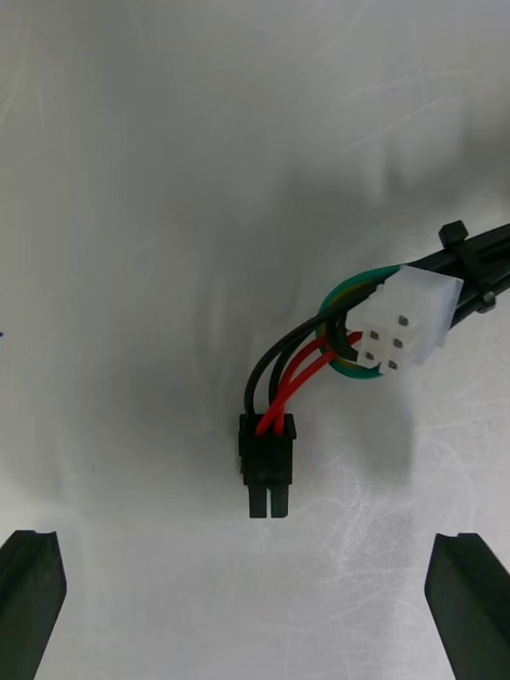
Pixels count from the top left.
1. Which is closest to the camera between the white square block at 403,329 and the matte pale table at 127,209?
the white square block
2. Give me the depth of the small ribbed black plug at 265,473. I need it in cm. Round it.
11 cm
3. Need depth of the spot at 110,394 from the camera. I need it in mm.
110 mm
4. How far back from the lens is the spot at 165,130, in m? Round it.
0.10 m
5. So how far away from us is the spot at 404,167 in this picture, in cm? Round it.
10 cm
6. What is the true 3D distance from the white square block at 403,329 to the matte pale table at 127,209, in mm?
68 mm
